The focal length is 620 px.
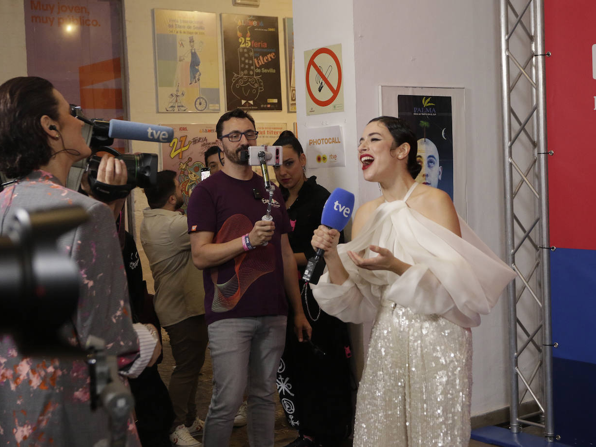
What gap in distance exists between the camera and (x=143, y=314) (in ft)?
11.1

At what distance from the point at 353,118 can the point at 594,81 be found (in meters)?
1.29

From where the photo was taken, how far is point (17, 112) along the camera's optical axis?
1.46 metres

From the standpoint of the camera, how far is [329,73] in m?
3.53

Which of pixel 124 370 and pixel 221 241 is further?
pixel 221 241

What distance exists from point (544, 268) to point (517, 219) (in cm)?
38

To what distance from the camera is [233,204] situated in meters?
2.90

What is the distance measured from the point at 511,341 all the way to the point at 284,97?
152 inches

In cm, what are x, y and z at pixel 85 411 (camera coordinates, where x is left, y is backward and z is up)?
(50, -145, -44)

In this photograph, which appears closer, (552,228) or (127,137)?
(127,137)

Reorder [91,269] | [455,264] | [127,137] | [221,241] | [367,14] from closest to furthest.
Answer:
[91,269], [127,137], [455,264], [221,241], [367,14]

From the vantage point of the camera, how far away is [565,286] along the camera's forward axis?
3444 millimetres

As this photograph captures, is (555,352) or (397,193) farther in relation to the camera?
(555,352)

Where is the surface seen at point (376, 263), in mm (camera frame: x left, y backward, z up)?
(-270, -2136, -138)

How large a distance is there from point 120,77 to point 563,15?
156 inches

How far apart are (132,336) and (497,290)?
143 centimetres

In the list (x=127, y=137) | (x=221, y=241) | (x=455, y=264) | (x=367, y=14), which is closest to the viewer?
(x=127, y=137)

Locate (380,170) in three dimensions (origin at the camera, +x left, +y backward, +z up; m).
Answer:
(-0.33, -2.51, 0.21)

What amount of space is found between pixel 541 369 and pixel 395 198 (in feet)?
6.89

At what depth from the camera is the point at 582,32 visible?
335cm

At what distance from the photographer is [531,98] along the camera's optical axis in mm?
3950

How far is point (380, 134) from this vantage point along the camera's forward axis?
2.53m

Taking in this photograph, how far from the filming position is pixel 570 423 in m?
3.48
